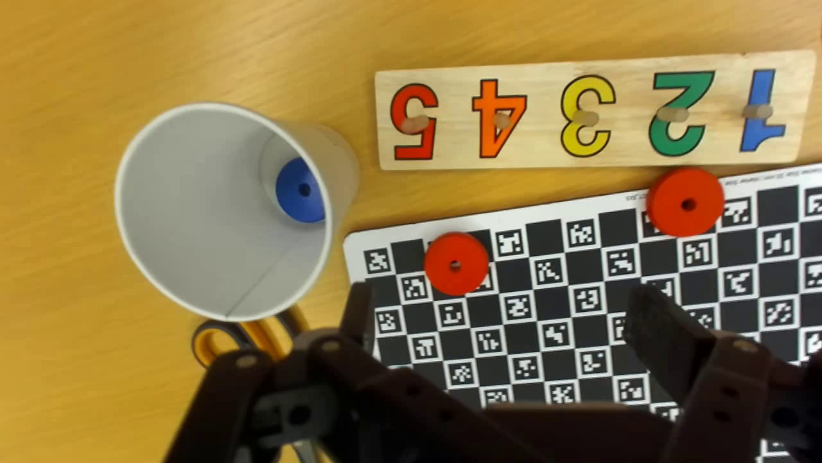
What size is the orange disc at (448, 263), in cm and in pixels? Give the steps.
Actual size ≈ 3.7 cm
Edge pixels: (424, 263), (488, 263)
Apparent size = 488 - 424 = 64 px
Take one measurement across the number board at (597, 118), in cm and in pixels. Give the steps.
Actual size ≈ 5.3 cm
Edge pixels: (594, 61), (600, 165)
Apparent size = √((600 - 594)² + (165 - 61)²) = 104 px
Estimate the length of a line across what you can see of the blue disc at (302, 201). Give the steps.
Actual size ≈ 3.6 cm
Edge pixels: (284, 165), (313, 222)
Apparent size = √((313 - 284)² + (222 - 165)²) = 64 px
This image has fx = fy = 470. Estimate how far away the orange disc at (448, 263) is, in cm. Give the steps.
Depth = focal length × actual size / apparent size = 470 × 3.7 / 64 = 27.2 cm
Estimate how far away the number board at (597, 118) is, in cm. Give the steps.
Depth = focal length × actual size / apparent size = 470 × 5.3 / 104 = 24.0 cm
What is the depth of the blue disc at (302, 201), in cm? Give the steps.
Depth = focal length × actual size / apparent size = 470 × 3.6 / 64 = 26.4 cm
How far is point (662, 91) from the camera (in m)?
0.237
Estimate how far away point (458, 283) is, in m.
0.274
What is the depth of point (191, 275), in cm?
19.9
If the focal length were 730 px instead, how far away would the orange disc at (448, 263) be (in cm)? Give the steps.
Depth = focal length × actual size / apparent size = 730 × 3.7 / 64 = 42.2 cm
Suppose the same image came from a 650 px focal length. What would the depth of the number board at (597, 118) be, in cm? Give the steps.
Depth = focal length × actual size / apparent size = 650 × 5.3 / 104 = 33.1 cm
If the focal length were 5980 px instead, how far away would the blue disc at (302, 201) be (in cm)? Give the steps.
Depth = focal length × actual size / apparent size = 5980 × 3.6 / 64 = 336.4 cm
